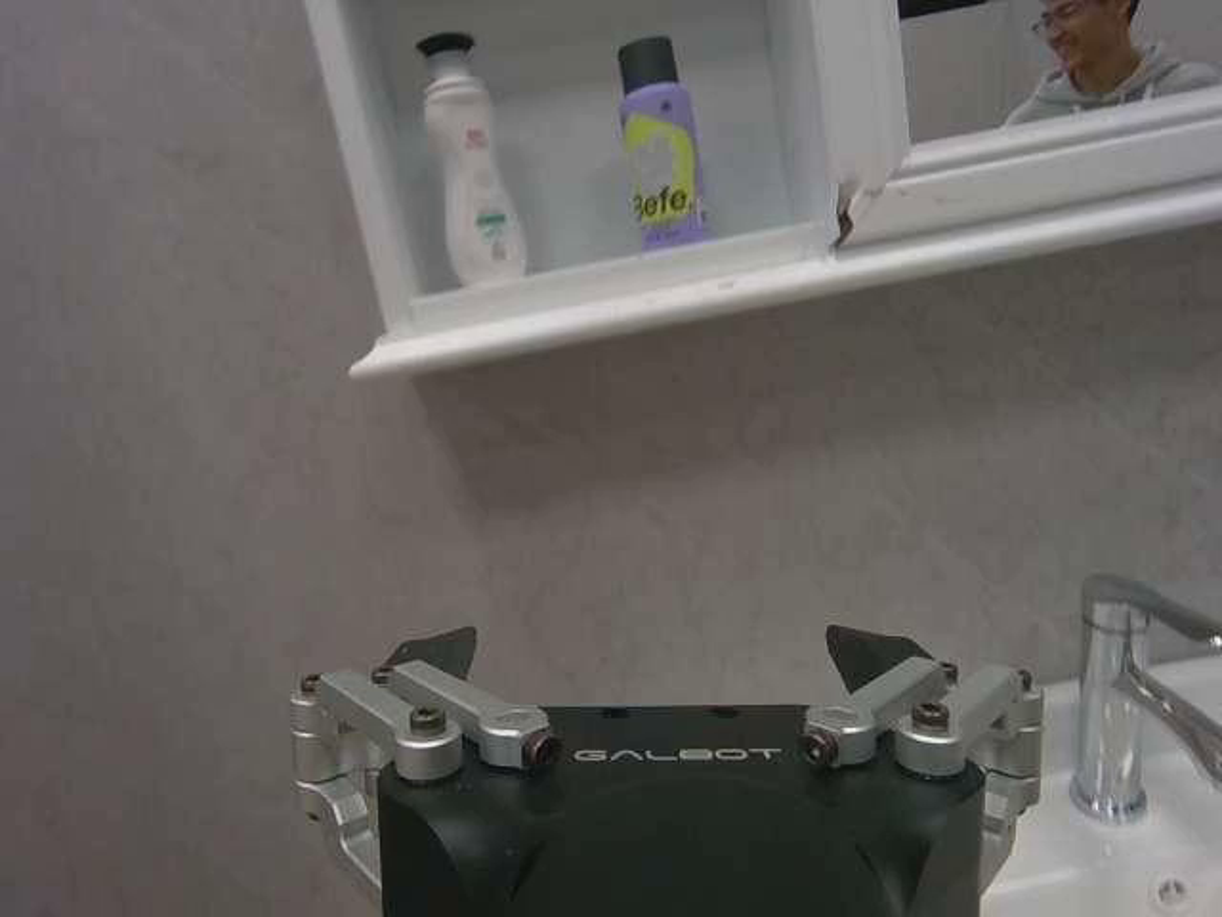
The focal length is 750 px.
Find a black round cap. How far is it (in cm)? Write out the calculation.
Position in the image: (646, 62)
Edges: (621, 69), (675, 56)
Size in pixels = √((675 - 621)² + (69 - 56)²) = 56 px
Physical size ≈ 3.3 cm
Distance = focal length · physical size / size in pixels = 750 · 3.3 / 56 = 44.2 cm
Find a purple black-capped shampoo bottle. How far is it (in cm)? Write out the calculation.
Position in the image: (655, 113)
Edges: (647, 39), (675, 246)
Size in pixels = √((675 - 647)² + (246 - 39)²) = 209 px
Physical size ≈ 12.0 cm
Distance = focal length · physical size / size in pixels = 750 · 12.0 / 209 = 43.1 cm
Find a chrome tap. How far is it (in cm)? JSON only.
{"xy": [1121, 606], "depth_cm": 51.4}
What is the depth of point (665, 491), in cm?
58.4
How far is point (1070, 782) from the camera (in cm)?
59.6
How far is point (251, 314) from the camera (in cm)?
54.5
